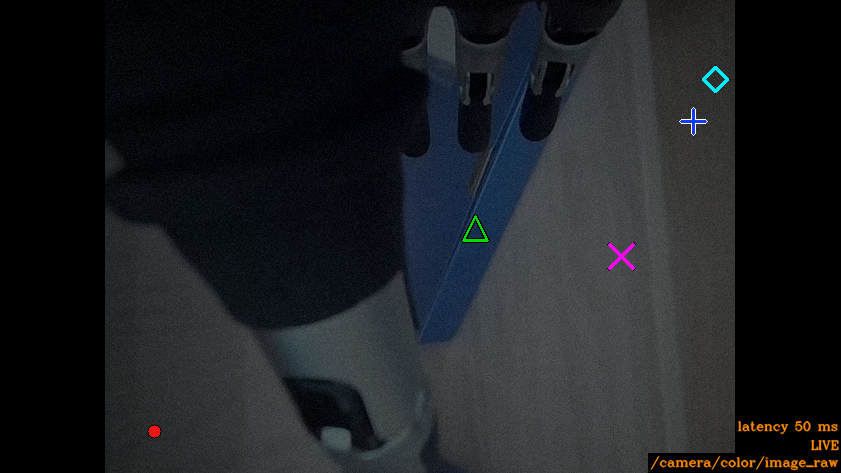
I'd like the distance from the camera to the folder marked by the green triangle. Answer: 283 mm
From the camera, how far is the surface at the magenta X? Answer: 212 mm
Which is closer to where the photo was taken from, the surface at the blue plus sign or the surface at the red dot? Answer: the surface at the red dot
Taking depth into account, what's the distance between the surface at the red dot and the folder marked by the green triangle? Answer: 349 mm
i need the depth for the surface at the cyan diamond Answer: 536 mm
